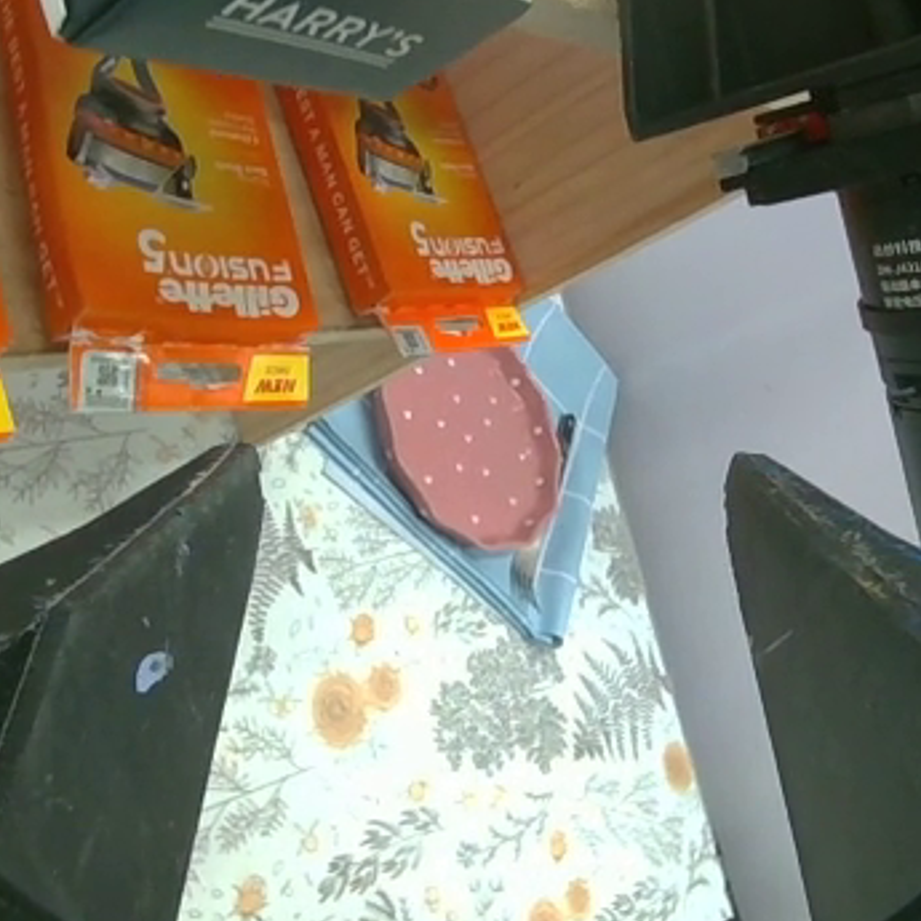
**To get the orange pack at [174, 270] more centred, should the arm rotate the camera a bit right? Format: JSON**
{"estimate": "no"}

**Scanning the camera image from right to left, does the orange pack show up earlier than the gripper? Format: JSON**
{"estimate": "no"}

